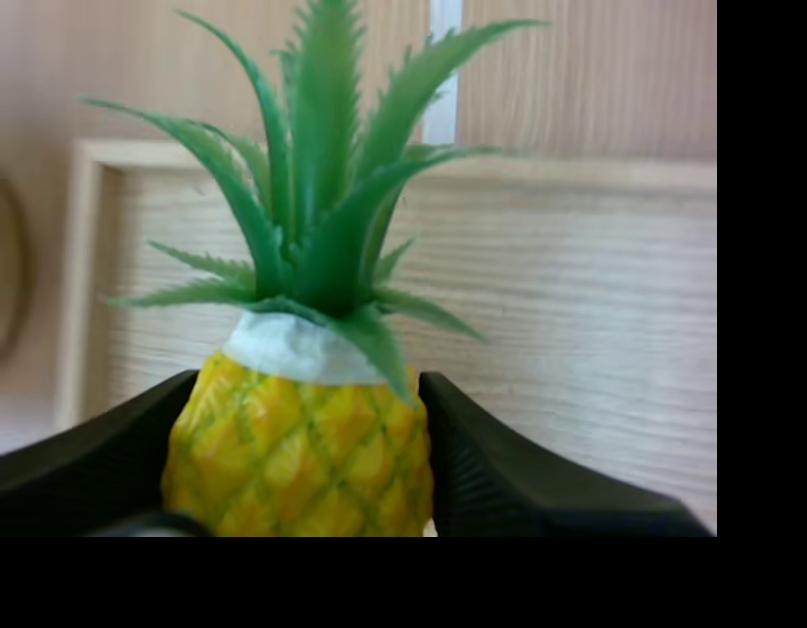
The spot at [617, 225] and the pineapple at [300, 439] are 125 mm apart.
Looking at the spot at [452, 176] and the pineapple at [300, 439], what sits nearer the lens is the pineapple at [300, 439].
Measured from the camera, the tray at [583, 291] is 145 mm away.
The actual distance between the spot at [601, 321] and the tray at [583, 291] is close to 12 mm.
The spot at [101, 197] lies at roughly 160 mm from the camera.
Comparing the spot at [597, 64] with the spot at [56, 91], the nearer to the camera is the spot at [597, 64].
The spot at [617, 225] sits 143 mm from the camera.
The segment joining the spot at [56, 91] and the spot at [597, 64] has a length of 218 mm.
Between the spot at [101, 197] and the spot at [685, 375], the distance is 212 mm.
